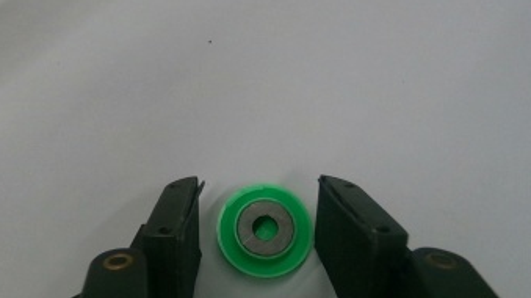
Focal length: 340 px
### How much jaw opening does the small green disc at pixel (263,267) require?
roughly 2.9 centimeters

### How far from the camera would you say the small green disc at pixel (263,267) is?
roughly 10.3 centimeters

